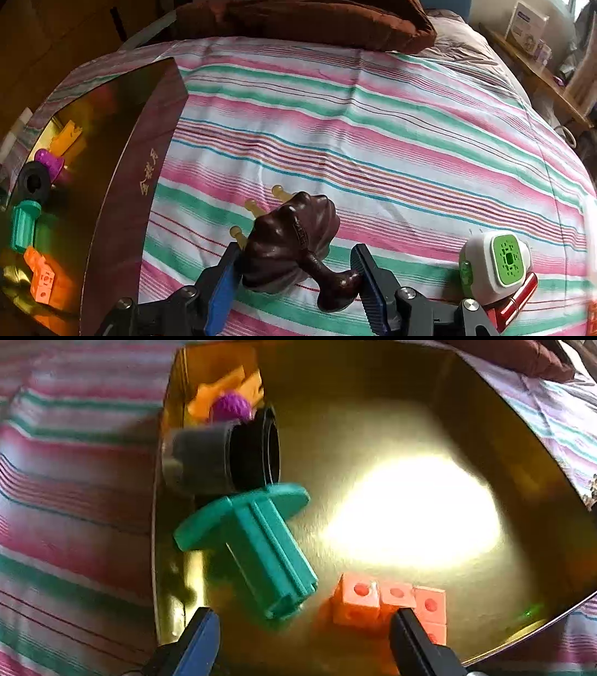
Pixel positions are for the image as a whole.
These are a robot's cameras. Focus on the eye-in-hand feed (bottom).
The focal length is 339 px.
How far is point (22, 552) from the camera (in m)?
0.178
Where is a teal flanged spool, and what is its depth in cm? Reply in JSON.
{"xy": [257, 546], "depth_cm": 15.5}
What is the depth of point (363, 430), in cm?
28.1
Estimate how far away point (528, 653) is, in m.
0.175
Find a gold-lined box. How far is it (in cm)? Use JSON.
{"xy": [500, 405], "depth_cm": 25.5}
